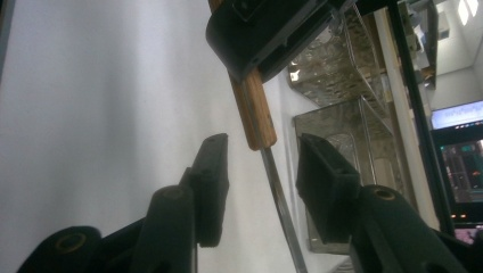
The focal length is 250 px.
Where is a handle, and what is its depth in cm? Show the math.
Location: (254, 97)
Edge pixels: (245, 78), (264, 147)
Size in the image = √((264 - 245)² + (147 - 78)²) = 72 px
Actual size ≈ 2.7 cm
Depth = focal length · actual size / size in the image = 250 · 2.7 / 72 = 9.4 cm
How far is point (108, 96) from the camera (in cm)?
12.1
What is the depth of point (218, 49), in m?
0.090
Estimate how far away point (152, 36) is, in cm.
14.9
